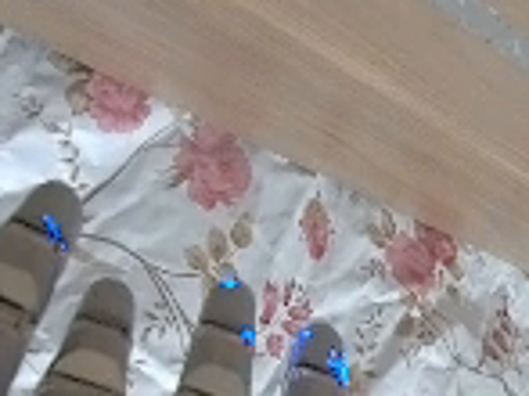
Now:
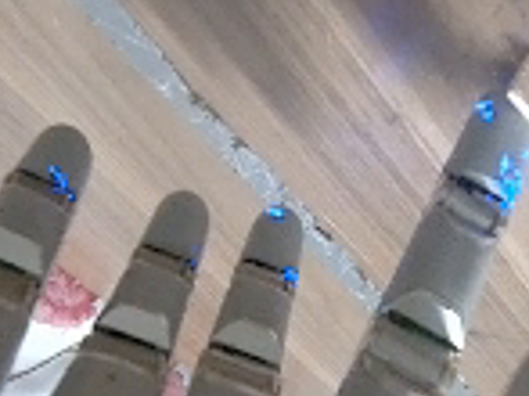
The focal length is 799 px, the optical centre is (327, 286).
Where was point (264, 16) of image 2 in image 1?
out of view
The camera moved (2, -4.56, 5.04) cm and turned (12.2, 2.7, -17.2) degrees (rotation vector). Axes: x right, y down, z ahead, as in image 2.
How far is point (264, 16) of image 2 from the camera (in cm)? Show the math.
In image 1: out of view, so can't triangulate
Depth by eye: about 18.5 cm
